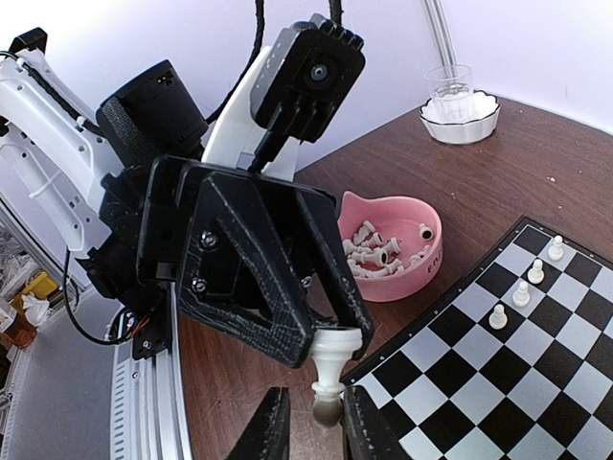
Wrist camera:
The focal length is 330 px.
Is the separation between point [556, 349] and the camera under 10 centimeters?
Nope
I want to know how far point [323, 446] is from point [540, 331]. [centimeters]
20.5
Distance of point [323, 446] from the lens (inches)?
9.1
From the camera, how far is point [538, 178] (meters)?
0.353
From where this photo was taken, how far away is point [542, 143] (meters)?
0.399
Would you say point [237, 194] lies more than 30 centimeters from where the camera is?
Nope
